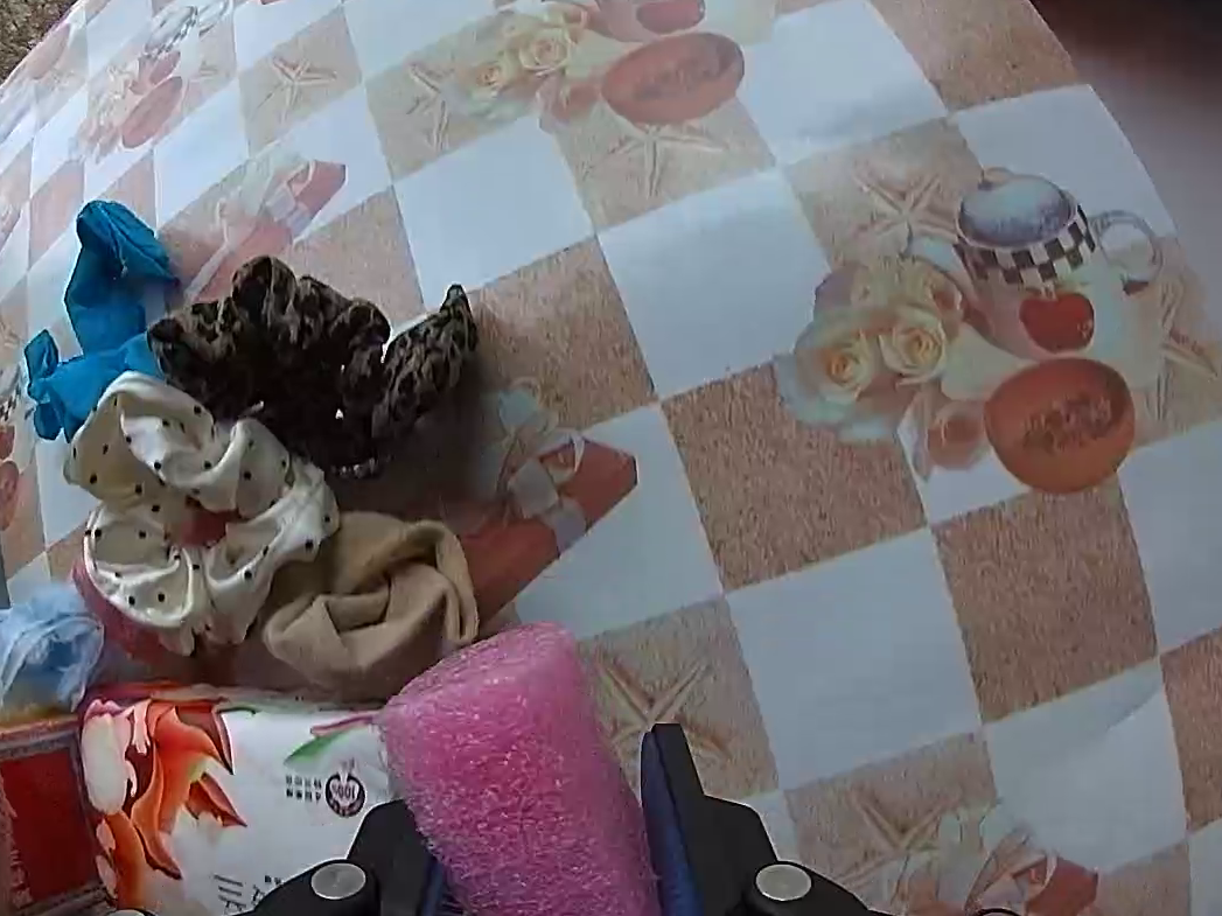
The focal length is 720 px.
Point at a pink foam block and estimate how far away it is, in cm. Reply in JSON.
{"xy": [544, 837], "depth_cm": 8.2}
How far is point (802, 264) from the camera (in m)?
0.203
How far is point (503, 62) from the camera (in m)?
0.235
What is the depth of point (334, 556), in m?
0.205
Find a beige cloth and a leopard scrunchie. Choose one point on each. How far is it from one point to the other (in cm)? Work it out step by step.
Beige cloth: at (369, 615), depth ≈ 19.8 cm
Leopard scrunchie: at (311, 358), depth ≈ 19.5 cm
Offset in the image plane ≈ 7.6 cm
Depth offset = 19.8 - 19.5 = 0.3 cm
Distance = sqrt(offset in the image plane^2 + depth offset^2) = sqrt(7.6^2 + 0.3^2) = 7.6 cm
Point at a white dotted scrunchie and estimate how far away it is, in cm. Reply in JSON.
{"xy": [206, 510], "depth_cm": 19.4}
